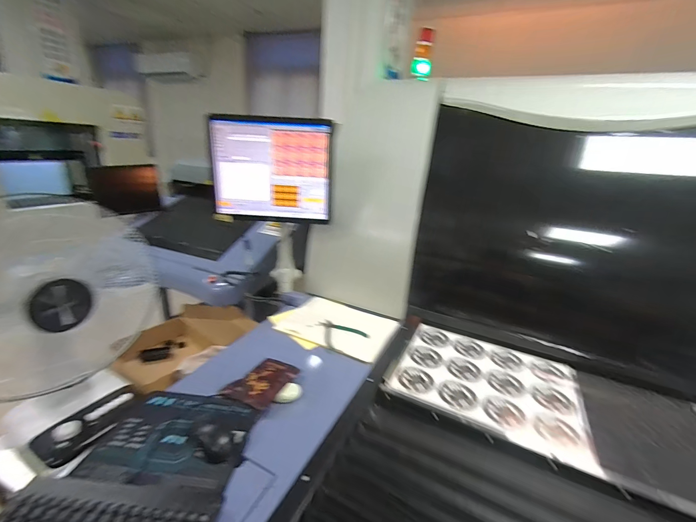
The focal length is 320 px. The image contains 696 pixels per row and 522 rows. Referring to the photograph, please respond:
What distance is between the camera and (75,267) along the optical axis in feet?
3.597

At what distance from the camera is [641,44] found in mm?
1923

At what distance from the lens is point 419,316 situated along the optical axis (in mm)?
1042

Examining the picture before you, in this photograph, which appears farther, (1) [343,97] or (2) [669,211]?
(1) [343,97]

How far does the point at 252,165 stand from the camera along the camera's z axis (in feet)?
3.122

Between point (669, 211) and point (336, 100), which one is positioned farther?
point (336, 100)

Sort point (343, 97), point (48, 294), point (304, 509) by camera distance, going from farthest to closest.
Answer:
point (343, 97) → point (48, 294) → point (304, 509)

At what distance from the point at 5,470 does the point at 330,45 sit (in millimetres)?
2098

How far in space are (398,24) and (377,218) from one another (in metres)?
1.448

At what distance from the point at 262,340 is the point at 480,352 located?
61.6cm

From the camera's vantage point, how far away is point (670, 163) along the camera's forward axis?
1.612m

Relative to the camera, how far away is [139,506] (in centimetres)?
44.6

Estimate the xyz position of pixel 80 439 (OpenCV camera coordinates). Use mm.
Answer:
(-697, 464, 823)

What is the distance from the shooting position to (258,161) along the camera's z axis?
96.4 cm

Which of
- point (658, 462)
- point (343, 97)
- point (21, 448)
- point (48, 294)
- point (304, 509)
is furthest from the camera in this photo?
point (343, 97)

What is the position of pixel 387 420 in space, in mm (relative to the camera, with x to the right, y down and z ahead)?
(84, 335, 663)

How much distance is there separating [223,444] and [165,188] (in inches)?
83.57

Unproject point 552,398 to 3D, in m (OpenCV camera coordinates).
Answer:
(0.479, 0.323, 0.741)

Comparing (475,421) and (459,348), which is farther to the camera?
(459,348)

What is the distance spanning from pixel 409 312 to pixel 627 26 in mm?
2359

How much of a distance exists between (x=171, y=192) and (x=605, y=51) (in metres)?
3.063

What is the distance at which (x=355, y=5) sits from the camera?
5.329 ft

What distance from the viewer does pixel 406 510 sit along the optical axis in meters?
0.515
